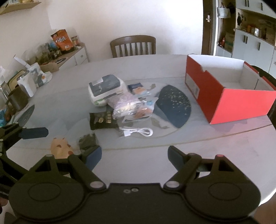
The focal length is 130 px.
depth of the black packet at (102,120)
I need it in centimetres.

I'd estimate 29.1 cm.

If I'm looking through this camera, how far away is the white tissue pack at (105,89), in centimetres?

Estimated at 36.5 cm.

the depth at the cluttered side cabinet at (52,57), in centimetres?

Estimated at 92.0 cm.

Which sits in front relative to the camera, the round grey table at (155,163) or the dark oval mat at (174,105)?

The nearer one is the round grey table.

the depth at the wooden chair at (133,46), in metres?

1.182 m, roughly.

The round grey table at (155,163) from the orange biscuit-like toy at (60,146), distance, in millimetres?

About 196 mm, straight-line.

